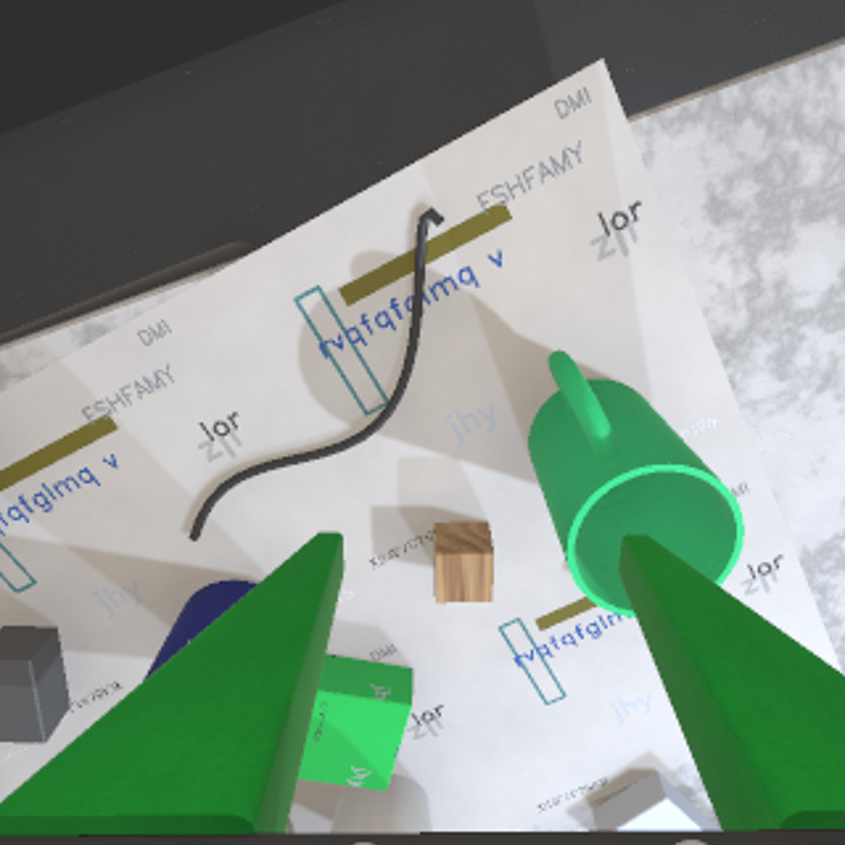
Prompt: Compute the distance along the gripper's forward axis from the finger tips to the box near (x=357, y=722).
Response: 0.159 m

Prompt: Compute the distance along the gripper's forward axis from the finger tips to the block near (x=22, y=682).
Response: 0.156 m

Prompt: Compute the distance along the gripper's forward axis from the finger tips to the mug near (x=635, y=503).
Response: 0.168 m

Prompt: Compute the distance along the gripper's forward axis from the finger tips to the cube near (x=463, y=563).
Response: 0.158 m

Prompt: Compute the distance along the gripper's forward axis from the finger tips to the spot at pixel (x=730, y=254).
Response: 0.191 m

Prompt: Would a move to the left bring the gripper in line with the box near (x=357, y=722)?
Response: Yep

